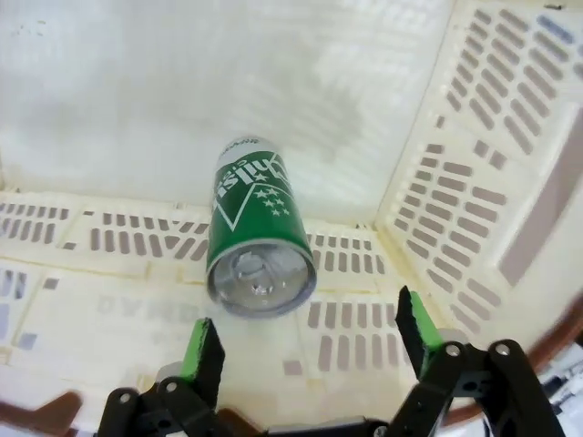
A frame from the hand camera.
depth check: the green can located at 257,238 vs the basket located at 138,101, which is farther Answer: basket
How far do you reckon the basket located at 138,101 is from the green can located at 257,238? Give it in centimetres. Answer: 15.3
Looking at the picture, what's the actual width of the green can located at 257,238? Give it in centimetres. Answer: 4.9
